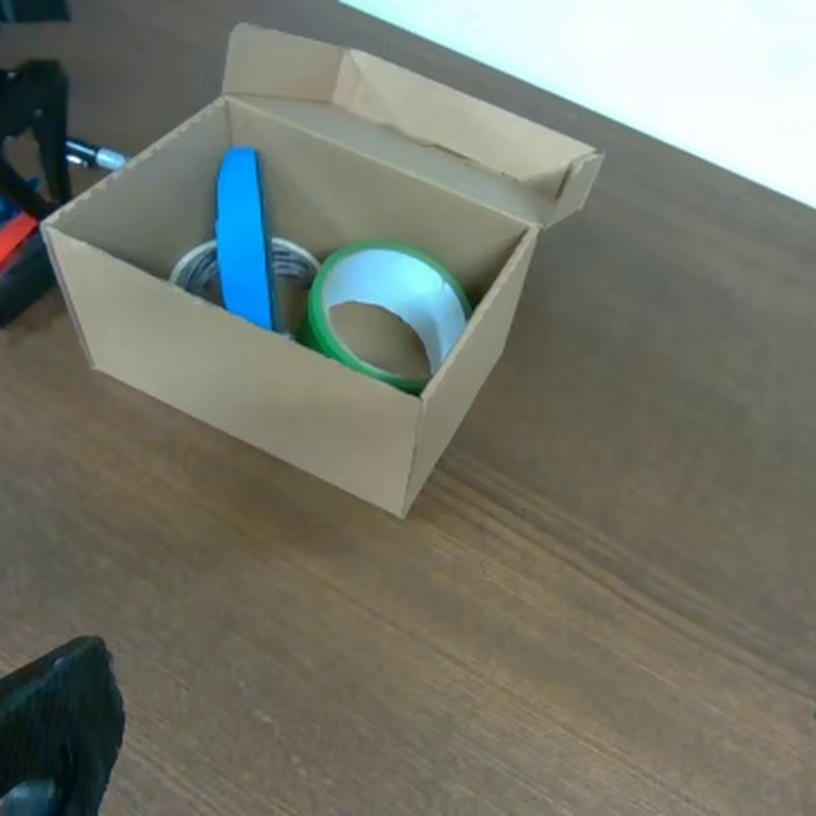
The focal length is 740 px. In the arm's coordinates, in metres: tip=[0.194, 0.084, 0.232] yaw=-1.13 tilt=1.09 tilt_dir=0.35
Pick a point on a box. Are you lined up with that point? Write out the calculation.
Box: pixel (279, 397)
Going straight down, the gripper lands: below the image
Error right in the image ~ -0.063 m
Error up in the image ~ 0.179 m
Image right, in the arm's axes = (cos(yaw), sin(yaw)) = (cos(-1.13), sin(-1.13)) = (0.427, -0.904)
Image up, in the arm's axes = (-sin(yaw), cos(yaw)) = (0.904, 0.427)
Move = error right * image right + error up * image up = -0.063 * (0.427, -0.904) + 0.179 * (0.904, 0.427) = (0.135, 0.133) m
Target = tip + move = (0.194, 0.084) + (0.135, 0.133) = (0.329, 0.217) m
Distance to move = sqrt(0.135**2 + 0.133**2) = 0.190 m
Lined up (within 0.02 m)? 0.190 >= 0.02, so no
